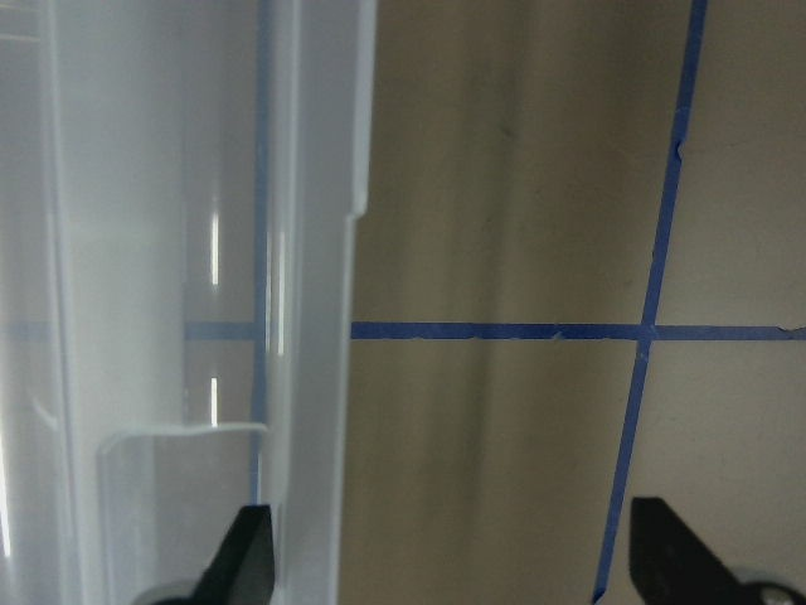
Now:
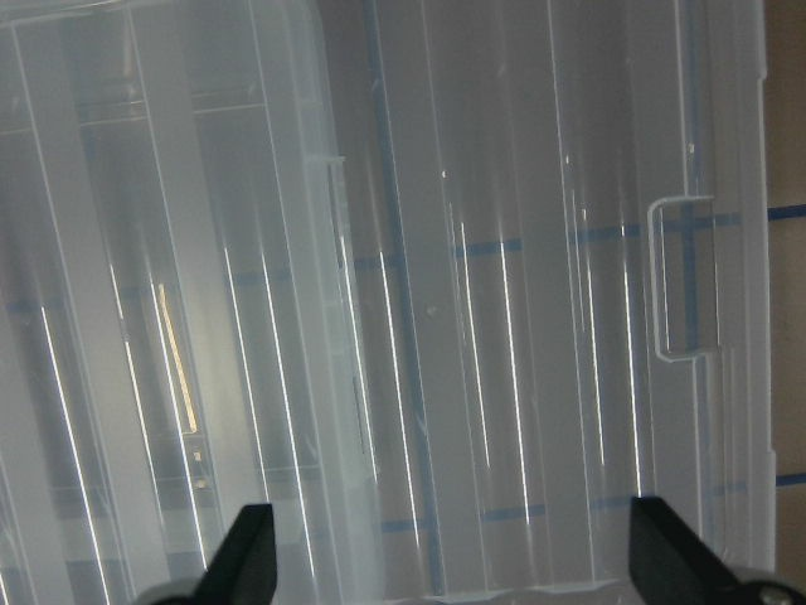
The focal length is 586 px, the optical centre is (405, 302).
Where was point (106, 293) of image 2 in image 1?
out of view
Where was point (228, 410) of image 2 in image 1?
out of view
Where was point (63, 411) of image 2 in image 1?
out of view
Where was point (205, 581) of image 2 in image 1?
on the gripper
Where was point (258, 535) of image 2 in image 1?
on the gripper
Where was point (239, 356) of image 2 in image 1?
out of view
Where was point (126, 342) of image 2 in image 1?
out of view
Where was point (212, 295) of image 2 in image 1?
out of view
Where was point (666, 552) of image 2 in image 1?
on the gripper
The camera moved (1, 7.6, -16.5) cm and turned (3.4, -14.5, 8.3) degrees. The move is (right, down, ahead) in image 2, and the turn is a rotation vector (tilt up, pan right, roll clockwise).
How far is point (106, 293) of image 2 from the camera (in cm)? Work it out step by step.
In image 1: out of view, so can't triangulate
Depth by eye ≈ 32.5 cm
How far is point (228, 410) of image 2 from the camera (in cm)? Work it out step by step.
In image 1: out of view, so can't triangulate
Depth by eye ≈ 33.7 cm
